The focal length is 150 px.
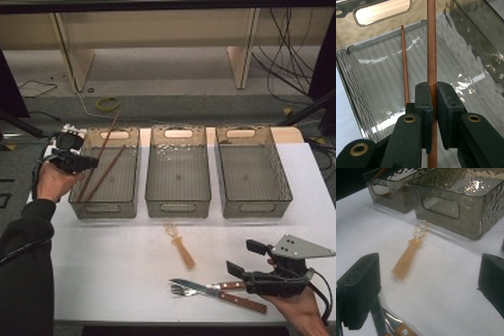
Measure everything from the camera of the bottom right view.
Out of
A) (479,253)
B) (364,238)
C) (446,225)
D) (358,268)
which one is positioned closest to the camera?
(358,268)

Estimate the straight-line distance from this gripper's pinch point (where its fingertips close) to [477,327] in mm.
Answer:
102

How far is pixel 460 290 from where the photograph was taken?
19.4cm

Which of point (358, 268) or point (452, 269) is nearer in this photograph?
point (358, 268)

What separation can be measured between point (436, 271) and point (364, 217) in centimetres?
25.9

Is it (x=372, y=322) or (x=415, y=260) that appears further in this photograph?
(x=415, y=260)

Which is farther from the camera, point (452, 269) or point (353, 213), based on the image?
point (353, 213)

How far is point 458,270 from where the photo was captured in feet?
0.71

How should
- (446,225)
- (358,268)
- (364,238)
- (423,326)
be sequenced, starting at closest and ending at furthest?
(358,268) → (423,326) → (446,225) → (364,238)

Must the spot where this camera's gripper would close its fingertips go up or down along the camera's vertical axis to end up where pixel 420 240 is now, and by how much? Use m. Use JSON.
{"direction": "up", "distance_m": 0.026}

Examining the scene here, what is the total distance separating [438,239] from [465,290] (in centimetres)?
11.1

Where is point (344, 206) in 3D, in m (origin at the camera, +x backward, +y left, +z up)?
(-0.451, 0.227, 0.136)

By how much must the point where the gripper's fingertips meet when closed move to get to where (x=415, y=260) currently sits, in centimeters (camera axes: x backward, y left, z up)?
(-13.1, 1.3, -0.7)

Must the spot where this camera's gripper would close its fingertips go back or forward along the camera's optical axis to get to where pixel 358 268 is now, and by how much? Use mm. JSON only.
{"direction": "back", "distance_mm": 35}

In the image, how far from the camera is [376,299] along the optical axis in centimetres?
19.3

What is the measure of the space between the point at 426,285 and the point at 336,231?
267mm

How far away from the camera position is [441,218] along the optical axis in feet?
0.91

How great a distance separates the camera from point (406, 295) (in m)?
0.20

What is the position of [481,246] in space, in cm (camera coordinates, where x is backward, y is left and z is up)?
(-24.2, -9.7, 0.8)

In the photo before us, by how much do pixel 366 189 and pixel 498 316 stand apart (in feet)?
1.78

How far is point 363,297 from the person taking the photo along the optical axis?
0.237ft

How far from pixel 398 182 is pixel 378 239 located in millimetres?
125

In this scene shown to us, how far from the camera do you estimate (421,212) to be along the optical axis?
312 millimetres

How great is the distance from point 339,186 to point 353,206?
1.944ft

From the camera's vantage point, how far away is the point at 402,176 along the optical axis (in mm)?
482

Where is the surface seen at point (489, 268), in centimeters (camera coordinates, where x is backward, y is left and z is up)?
(-8.9, -4.0, -1.0)

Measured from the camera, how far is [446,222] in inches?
10.80
